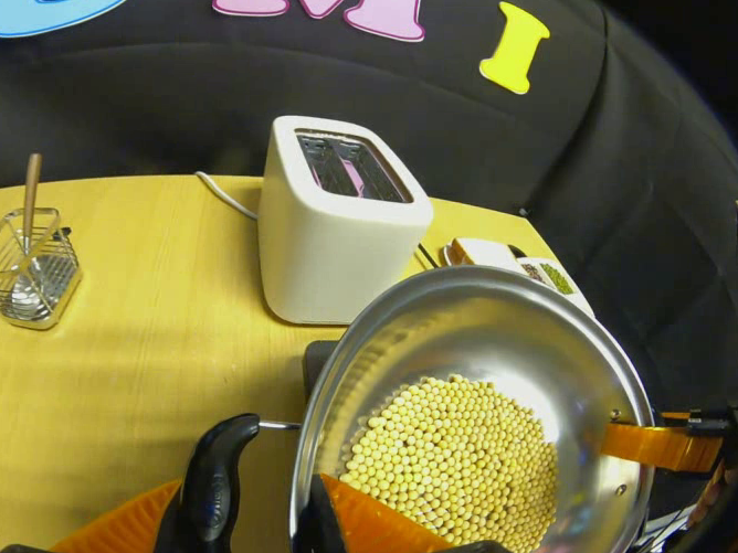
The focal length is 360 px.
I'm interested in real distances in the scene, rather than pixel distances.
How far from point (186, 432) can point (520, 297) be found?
0.28 m

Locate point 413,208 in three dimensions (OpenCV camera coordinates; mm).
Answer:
(38, -61, 279)

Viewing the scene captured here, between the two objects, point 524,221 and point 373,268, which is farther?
point 524,221

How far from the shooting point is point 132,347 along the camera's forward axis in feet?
0.89

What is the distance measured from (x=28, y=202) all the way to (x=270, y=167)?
0.27 metres

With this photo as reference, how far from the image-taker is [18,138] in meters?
0.34

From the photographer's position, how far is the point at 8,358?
0.20 meters

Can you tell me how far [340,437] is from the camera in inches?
6.59

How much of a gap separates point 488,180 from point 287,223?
0.65m

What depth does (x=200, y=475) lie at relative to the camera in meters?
0.09

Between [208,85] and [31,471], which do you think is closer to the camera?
[31,471]

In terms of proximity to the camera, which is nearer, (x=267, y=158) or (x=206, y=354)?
(x=206, y=354)

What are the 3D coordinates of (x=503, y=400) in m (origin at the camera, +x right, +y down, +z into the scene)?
(0.107, 0.096, 0.238)

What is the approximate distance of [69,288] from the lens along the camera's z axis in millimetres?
271

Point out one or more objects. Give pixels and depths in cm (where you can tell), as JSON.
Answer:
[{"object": "pot", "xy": [482, 359], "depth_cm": 24.5}, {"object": "toaster", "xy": [340, 222], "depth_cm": 25.4}, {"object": "table", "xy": [40, 403], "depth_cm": 18.9}, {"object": "cooktop", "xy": [314, 358], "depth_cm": 27.9}, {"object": "wire basket", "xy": [24, 269]}]

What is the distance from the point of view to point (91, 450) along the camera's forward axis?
0.18 metres

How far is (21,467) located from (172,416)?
0.16 meters

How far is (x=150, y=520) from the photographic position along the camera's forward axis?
6.9cm
